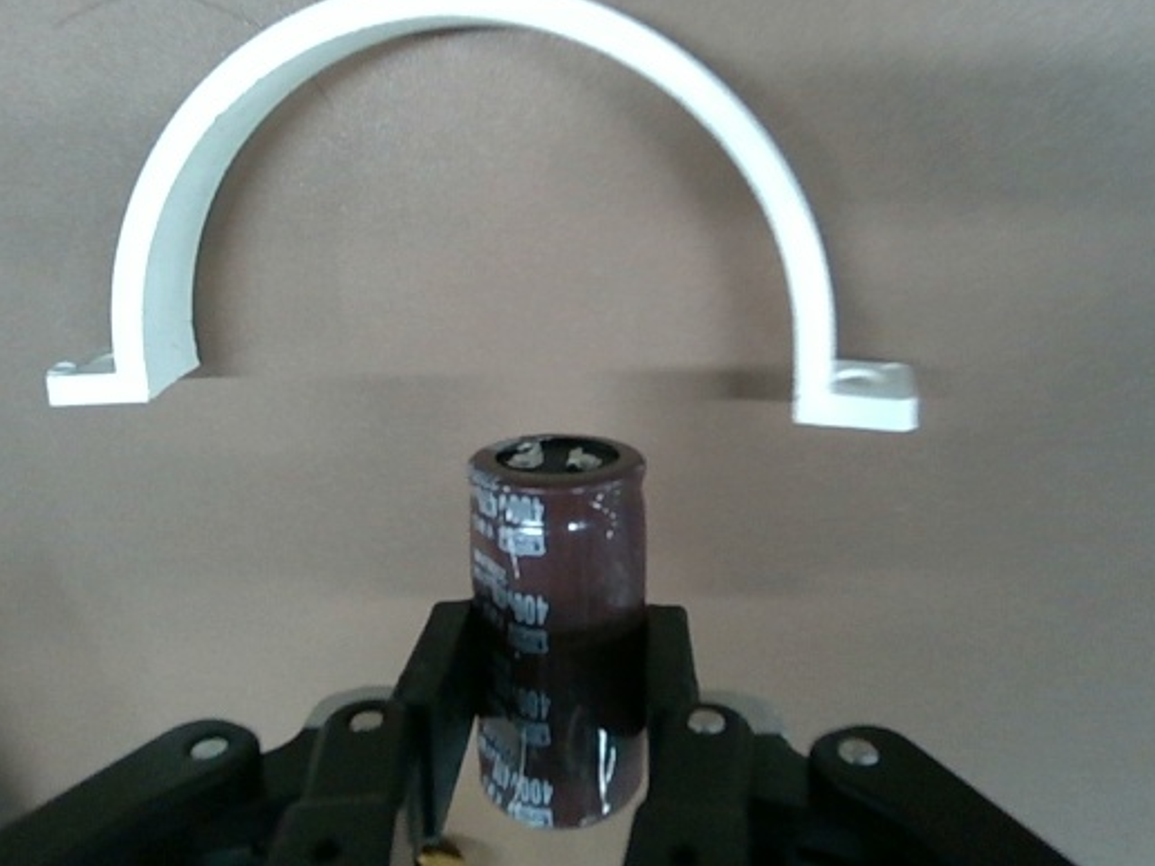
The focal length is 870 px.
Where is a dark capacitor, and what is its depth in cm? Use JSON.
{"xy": [556, 650], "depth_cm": 13.7}
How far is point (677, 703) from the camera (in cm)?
12.5
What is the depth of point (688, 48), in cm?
19.0
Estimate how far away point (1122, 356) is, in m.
0.205
